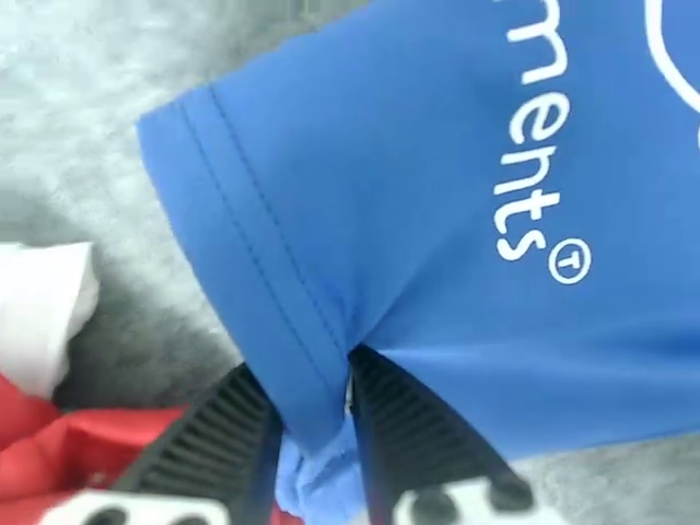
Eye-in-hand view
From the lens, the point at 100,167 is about 15 cm away.
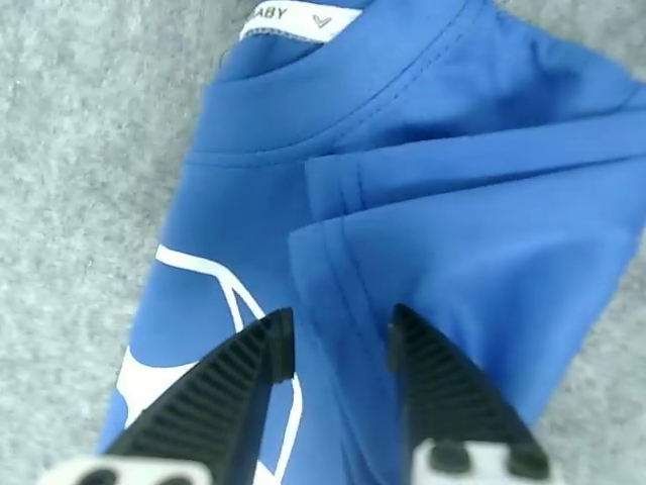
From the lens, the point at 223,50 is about 15 cm away.
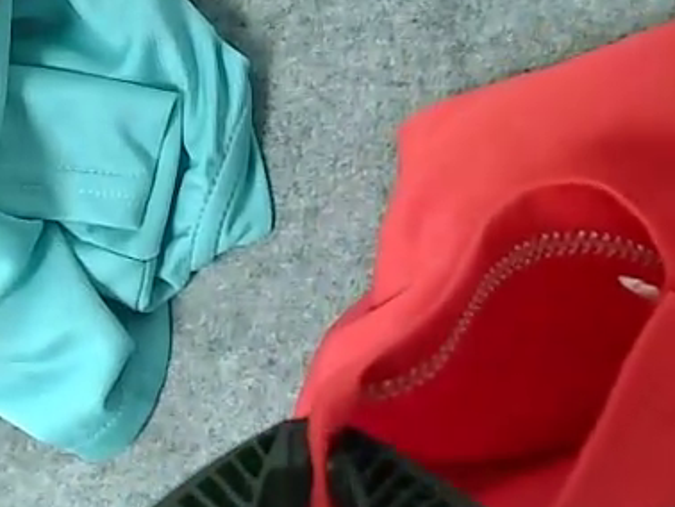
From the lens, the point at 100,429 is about 25 cm away.
